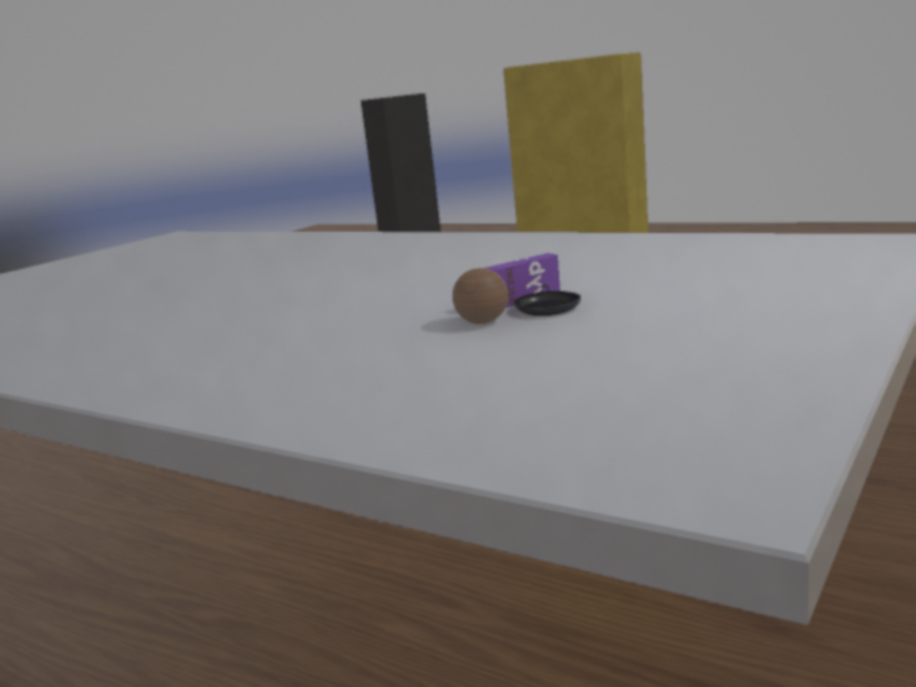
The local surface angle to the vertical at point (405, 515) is 0 deg.
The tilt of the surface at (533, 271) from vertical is 0 deg.
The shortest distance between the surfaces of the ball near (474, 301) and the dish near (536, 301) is 0.4 in.
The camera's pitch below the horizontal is 17 deg.
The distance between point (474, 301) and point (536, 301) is 3.2 in.
